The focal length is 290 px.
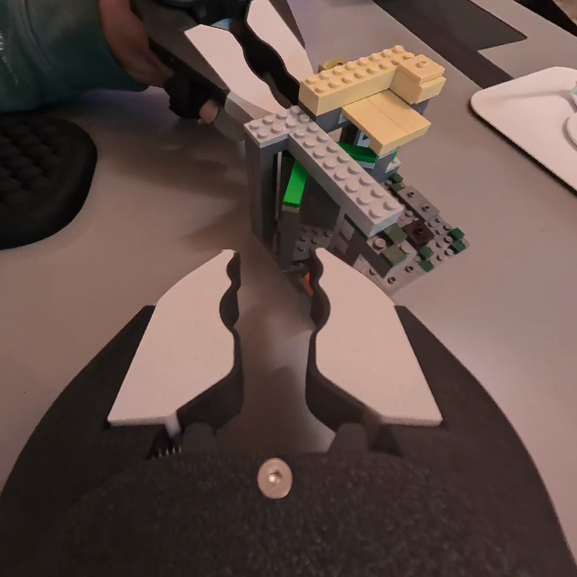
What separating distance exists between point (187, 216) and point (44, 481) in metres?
0.189

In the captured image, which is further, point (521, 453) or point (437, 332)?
point (437, 332)

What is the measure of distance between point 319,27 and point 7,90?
0.341 metres

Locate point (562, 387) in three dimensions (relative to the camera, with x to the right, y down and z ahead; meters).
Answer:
(0.159, 0.056, 0.183)

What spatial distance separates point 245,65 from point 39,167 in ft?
0.546

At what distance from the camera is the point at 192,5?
158 mm

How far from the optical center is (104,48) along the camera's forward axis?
19.4 cm

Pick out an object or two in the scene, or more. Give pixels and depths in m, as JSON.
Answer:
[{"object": "green sleeve", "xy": [8, 36], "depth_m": 0.189}]

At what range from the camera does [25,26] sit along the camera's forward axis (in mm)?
185

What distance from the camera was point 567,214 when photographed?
0.797ft

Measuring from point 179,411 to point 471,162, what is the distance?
0.997ft

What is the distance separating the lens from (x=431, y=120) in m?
0.284

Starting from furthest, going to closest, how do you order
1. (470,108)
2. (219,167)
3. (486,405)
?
1. (470,108)
2. (219,167)
3. (486,405)

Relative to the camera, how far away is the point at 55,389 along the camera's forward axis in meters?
0.160

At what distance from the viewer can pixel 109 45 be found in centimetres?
19.4

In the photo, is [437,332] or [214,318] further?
[437,332]

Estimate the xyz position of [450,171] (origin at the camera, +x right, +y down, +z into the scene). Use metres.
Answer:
(0.139, -0.102, 0.255)

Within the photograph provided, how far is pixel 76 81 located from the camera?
21.8 cm
